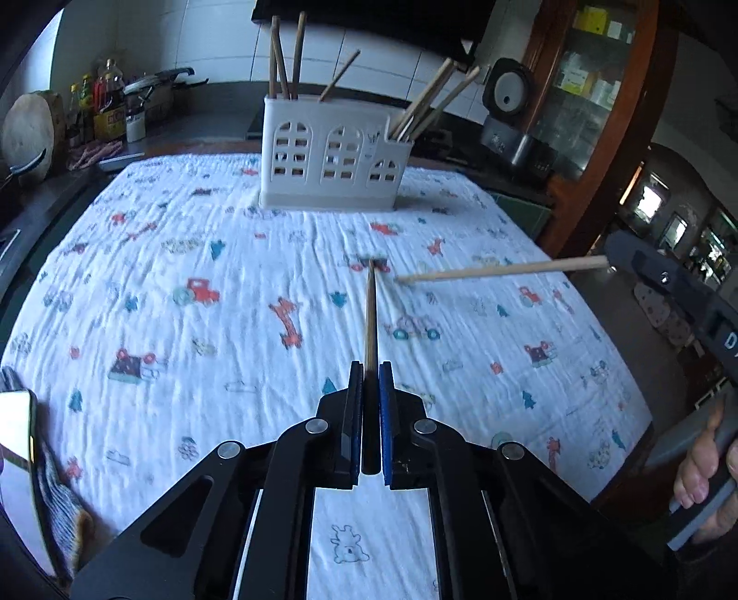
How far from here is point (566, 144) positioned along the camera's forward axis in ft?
2.940

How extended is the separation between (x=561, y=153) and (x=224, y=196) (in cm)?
129.5

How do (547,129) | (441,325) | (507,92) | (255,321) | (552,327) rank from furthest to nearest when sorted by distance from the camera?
1. (547,129)
2. (507,92)
3. (552,327)
4. (441,325)
5. (255,321)

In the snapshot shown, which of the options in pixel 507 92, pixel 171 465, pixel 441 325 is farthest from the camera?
pixel 507 92

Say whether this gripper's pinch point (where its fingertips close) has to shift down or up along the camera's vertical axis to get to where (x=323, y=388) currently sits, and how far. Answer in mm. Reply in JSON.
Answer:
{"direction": "down", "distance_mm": 29}

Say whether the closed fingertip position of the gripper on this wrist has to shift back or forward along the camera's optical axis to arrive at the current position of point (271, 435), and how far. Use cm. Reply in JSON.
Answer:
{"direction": "forward", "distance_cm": 2.6}

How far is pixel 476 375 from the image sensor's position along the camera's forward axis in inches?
8.92

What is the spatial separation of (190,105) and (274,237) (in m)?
0.999

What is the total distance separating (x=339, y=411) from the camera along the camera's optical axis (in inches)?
3.50

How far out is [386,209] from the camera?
39.5 cm

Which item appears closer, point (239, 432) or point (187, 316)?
point (239, 432)

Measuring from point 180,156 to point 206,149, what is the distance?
6.1 cm

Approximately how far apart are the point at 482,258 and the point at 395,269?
0.142 m

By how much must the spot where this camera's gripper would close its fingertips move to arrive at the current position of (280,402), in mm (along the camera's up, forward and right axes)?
(-35, 45, -61)

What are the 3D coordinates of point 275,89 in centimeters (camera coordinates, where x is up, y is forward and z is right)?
(22.2, 23.1, -10.4)

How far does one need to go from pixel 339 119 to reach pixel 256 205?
153 mm

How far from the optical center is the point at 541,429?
198mm

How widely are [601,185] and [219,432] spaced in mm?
1236

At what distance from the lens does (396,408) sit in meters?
0.088

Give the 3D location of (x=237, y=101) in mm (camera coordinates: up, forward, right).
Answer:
(751, 807, -516)

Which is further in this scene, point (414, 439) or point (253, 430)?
point (253, 430)

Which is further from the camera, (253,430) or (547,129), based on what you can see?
(547,129)

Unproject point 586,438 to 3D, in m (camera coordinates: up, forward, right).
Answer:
(-0.139, 0.196, 0.212)

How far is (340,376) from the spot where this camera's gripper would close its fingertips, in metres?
0.076

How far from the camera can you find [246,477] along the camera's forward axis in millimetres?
61

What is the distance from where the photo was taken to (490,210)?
521 mm

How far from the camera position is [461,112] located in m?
1.091
